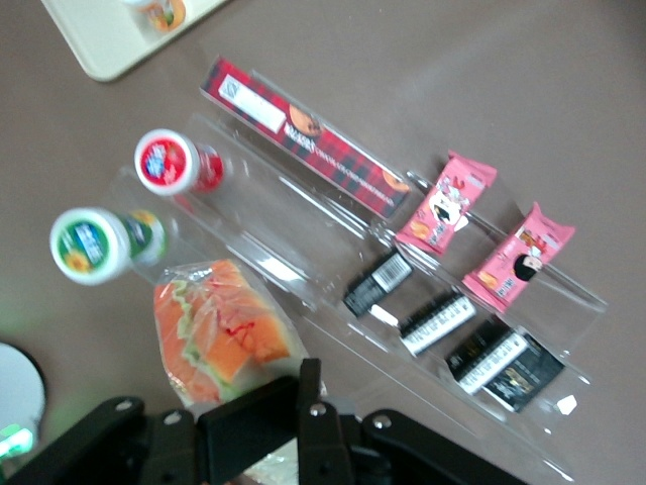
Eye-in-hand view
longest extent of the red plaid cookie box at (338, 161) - 23.6 centimetres
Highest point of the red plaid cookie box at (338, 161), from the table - 11.2 centimetres
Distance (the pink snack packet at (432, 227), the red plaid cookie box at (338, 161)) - 13.1 centimetres
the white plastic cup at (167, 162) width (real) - 5.1 centimetres
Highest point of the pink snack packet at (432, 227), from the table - 6.8 centimetres
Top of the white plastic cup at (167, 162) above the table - 17.0 centimetres
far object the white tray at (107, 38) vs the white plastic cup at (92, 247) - the white tray
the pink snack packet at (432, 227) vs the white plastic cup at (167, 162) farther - the pink snack packet
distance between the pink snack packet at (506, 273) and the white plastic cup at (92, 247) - 40.1 centimetres
